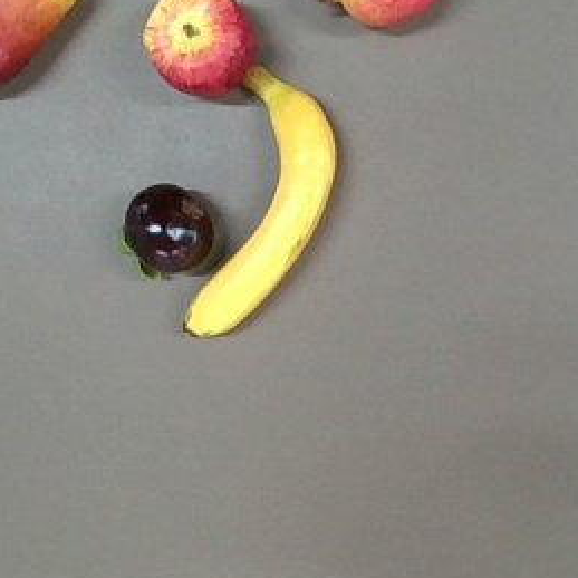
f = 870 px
<question>Sweeping the yellow banana at 275,208 farther from the small dark round fruit at 170,228: fingers go on which side of the yellow banana at 275,208, left or right, in the camera view?</question>
<answer>Left.</answer>
<question>Suppose I flip the picture like a mirror. Where does the small dark round fruit at 170,228 land relative to the yellow banana at 275,208: left or right?</question>
<answer>Right.</answer>
